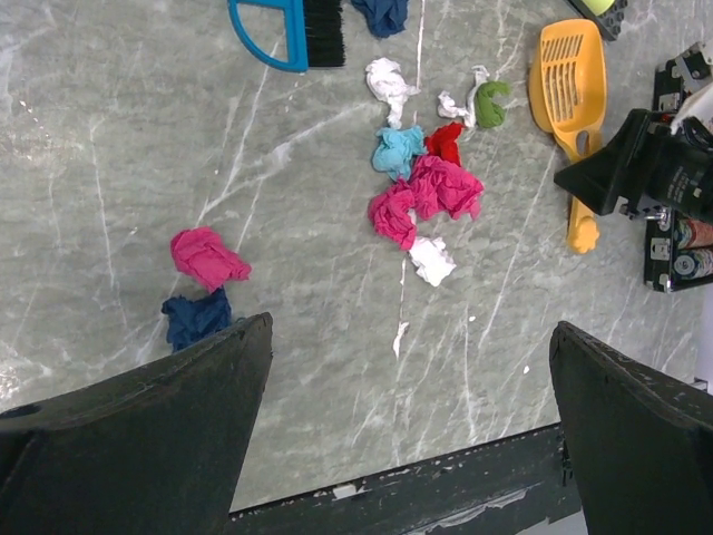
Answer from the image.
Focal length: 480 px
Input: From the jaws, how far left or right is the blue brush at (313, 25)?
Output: 0.079 m to the left
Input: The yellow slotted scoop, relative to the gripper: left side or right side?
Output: Right
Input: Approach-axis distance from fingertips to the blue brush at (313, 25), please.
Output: About 0.271 m
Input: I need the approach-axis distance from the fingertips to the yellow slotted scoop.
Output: About 0.401 m
